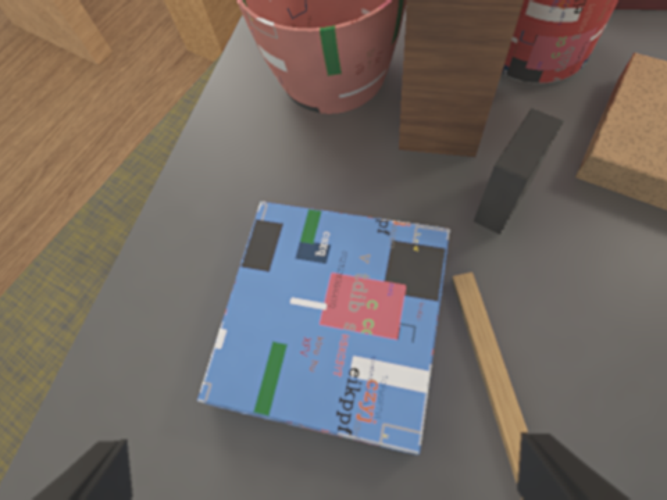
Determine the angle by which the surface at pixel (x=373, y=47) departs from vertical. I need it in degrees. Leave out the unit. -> 8
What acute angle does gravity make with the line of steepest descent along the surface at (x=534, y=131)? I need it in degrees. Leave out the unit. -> 90
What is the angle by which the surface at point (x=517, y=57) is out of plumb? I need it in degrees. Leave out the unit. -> 0
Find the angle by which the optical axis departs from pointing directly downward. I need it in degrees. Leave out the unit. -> 25
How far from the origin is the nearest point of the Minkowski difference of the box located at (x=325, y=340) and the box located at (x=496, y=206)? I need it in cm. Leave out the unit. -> 2
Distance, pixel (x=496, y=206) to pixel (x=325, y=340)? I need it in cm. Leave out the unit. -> 11
